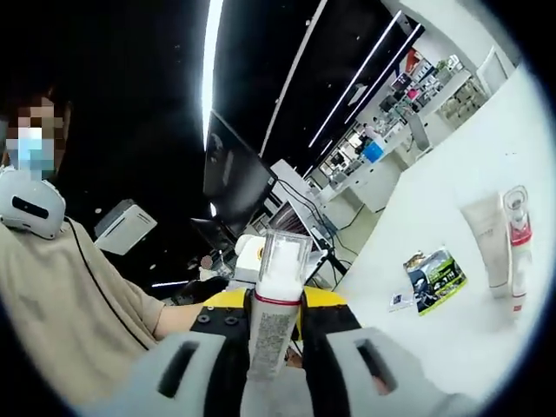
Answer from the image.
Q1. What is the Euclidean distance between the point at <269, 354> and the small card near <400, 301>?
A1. 36.6 centimeters

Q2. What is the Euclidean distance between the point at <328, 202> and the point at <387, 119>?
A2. 333.1 centimeters

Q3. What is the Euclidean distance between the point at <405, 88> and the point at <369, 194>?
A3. 322.6 centimeters

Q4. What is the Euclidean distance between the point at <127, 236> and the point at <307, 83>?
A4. 423.5 centimeters

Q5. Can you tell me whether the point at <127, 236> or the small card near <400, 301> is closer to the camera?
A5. the small card near <400, 301>

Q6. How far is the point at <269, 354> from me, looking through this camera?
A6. 9.7 centimeters

